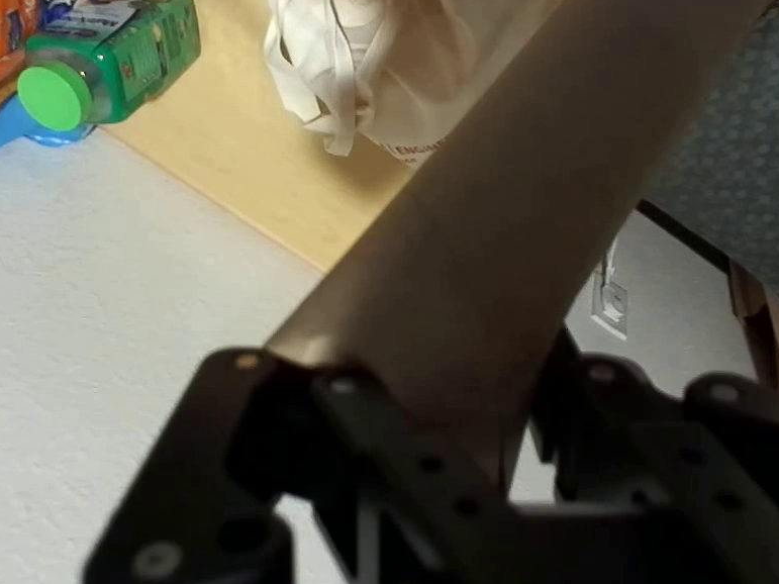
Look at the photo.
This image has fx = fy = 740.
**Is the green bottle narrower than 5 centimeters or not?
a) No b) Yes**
a) No

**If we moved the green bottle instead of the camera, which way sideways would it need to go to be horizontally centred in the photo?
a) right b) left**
a) right

